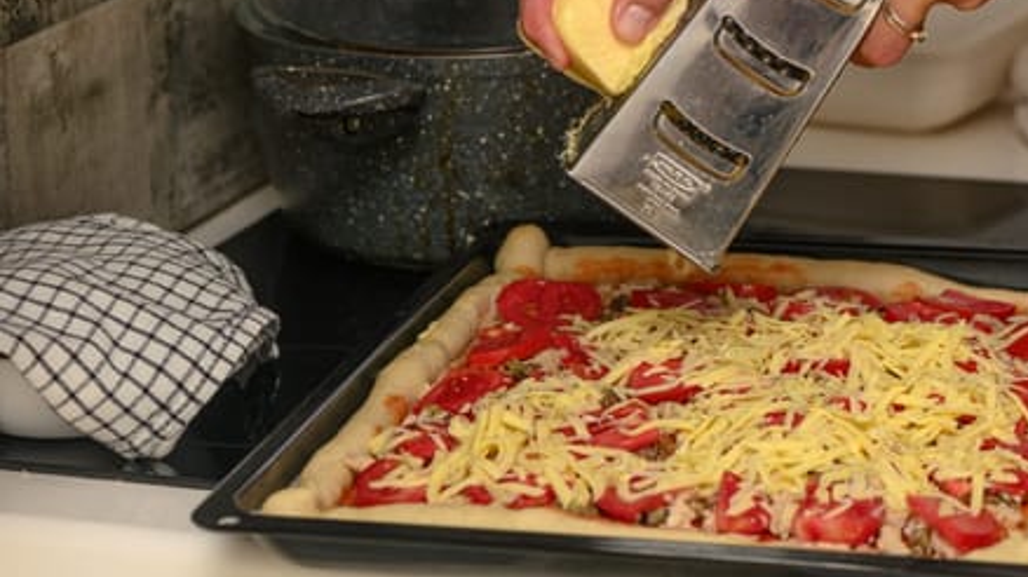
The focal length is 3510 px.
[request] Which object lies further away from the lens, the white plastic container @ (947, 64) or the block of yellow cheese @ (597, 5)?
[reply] the white plastic container
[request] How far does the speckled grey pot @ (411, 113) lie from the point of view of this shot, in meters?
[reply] 1.85 meters
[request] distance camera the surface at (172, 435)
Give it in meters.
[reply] 1.67 meters
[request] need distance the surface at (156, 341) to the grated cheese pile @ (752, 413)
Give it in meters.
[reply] 0.29 meters
